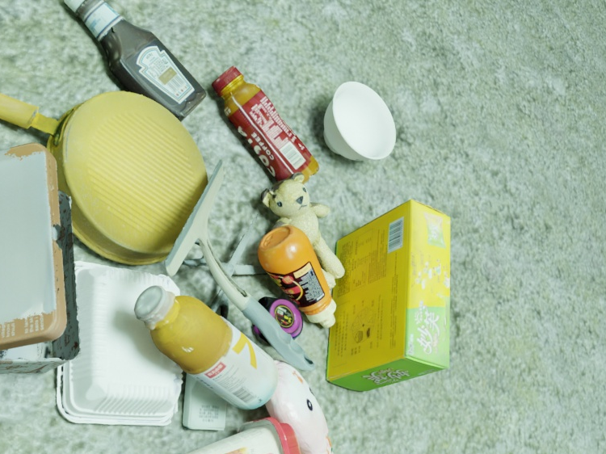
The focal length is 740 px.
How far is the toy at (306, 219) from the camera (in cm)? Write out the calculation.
Edges: (272, 188), (343, 276)
Physical size ≈ 14.7 cm
Size in the image = √((343 − 272)² + (276 − 188)²) = 113 px
Distance = focal length × physical size ÷ size in the image = 740 × 14.7 ÷ 113 = 96.3 cm
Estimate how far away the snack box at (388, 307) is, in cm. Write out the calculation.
Edges: (389, 210), (389, 384)
Physical size ≈ 22.2 cm
Size in the image = 384 − 210 = 174 px
Distance = focal length × physical size ÷ size in the image = 740 × 22.2 ÷ 174 = 94.4 cm
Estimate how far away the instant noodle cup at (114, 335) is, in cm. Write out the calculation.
Edges: (116, 267), (117, 425)
Physical size ≈ 16.7 cm
Size in the image = √((117 − 116)² + (425 − 267)²) = 158 px
Distance = focal length × physical size ÷ size in the image = 740 × 16.7 ÷ 158 = 78.2 cm
